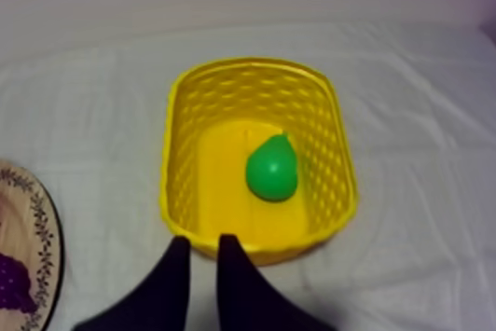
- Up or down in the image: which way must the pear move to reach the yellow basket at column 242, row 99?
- Up.
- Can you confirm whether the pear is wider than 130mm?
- No.
